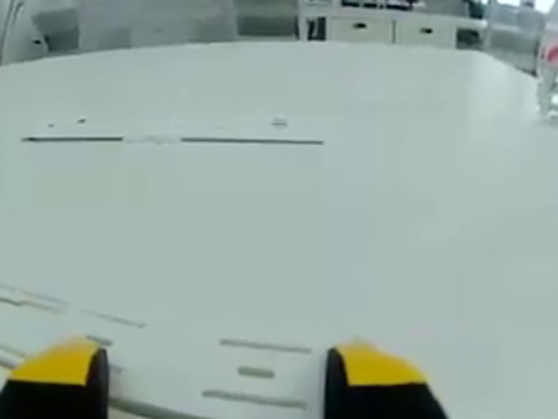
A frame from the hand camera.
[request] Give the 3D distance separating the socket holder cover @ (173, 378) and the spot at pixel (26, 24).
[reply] About 273.4 cm
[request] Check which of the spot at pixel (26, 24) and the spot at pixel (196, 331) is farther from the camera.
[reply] The spot at pixel (26, 24)
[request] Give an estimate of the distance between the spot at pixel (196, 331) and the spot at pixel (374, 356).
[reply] About 7.4 cm
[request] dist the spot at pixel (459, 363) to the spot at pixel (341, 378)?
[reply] About 6.6 cm
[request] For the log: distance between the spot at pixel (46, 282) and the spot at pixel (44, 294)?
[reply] About 1.0 cm
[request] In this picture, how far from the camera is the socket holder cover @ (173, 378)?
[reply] About 12.5 cm
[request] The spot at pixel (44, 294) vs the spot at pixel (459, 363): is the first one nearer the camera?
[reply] No
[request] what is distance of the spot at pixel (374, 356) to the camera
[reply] About 10.2 cm
